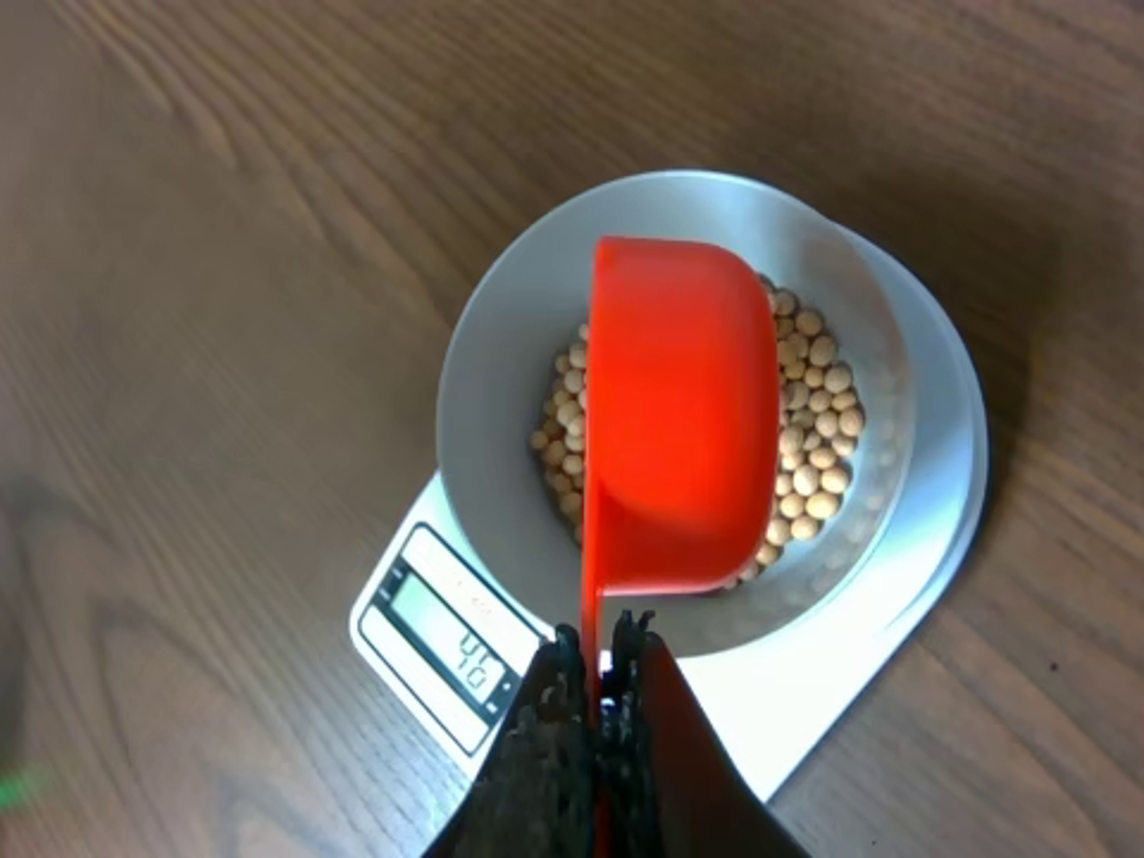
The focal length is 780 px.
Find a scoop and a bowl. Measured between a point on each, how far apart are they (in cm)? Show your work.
Scoop: pixel (685, 403), depth ≈ 10.0 cm
Bowl: pixel (720, 210), depth ≈ 19.2 cm
Offset across the image ≈ 5.5 cm
Depth offset = 19.2 - 10.0 = 9.2 cm
Distance = √(offset across the image² + depth offset²) = √(5.5² + 9.2²) = 10.7 cm
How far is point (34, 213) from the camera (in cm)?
42.9
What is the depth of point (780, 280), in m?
0.21
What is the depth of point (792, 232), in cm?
18.3
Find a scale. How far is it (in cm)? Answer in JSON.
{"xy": [446, 632], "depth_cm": 27.9}
